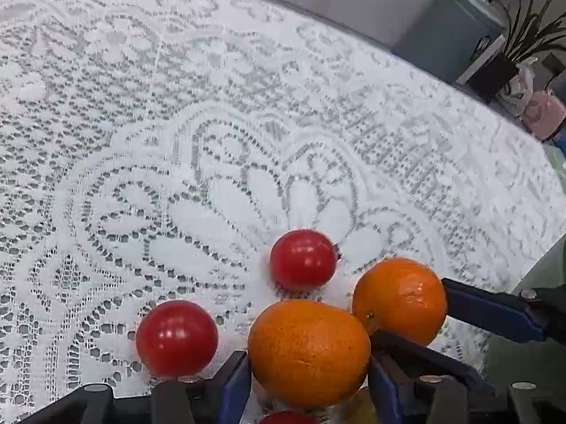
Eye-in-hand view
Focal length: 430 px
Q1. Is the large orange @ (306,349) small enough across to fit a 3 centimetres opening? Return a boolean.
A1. False

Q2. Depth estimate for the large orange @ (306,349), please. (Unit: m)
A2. Its depth is about 0.136 metres.

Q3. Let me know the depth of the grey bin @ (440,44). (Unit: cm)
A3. Roughly 127.1 centimetres from the viewpoint.

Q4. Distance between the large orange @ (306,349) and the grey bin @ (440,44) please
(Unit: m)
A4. Roughly 1.432 metres.

